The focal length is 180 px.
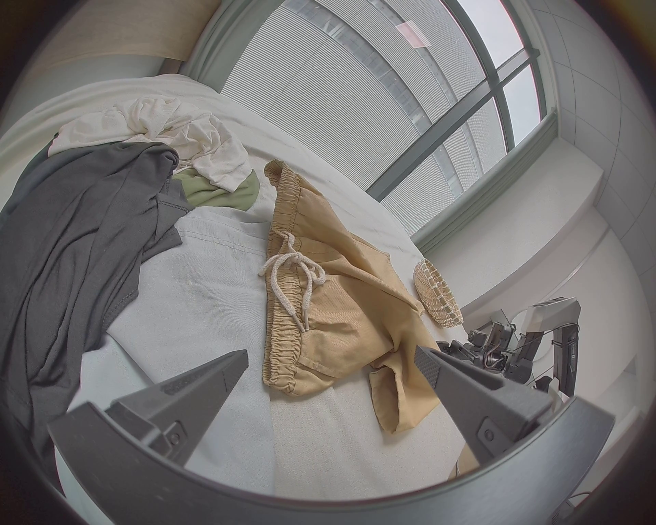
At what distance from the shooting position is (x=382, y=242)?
0.654m

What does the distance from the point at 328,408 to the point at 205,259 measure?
19.2cm

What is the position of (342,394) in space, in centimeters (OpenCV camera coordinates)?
(1.7, 15.2, 17.6)

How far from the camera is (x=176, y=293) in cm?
10.7

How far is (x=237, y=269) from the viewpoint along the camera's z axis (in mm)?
173

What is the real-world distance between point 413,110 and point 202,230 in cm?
158.2

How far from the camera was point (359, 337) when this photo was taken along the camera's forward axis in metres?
0.193

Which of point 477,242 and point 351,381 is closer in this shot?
point 351,381

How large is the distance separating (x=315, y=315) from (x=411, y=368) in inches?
5.99

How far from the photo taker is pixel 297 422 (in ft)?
0.414

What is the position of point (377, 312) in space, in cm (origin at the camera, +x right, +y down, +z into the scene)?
(6.8, 6.7, 22.9)

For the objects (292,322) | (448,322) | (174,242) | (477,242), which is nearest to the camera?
(174,242)

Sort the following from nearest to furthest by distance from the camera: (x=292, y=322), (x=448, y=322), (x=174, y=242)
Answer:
(x=174, y=242) → (x=292, y=322) → (x=448, y=322)

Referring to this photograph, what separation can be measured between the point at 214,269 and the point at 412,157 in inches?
61.53

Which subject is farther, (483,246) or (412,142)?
(483,246)

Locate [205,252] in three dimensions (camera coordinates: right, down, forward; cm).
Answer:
(-11.4, -1.0, 14.7)

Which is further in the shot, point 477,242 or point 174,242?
point 477,242

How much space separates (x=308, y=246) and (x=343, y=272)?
0.190ft

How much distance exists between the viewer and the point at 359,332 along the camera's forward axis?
0.196 m

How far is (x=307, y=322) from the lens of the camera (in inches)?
6.80

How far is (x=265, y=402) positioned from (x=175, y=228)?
0.172 metres

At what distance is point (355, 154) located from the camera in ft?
3.959

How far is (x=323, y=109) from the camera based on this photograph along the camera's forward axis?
91.0 cm
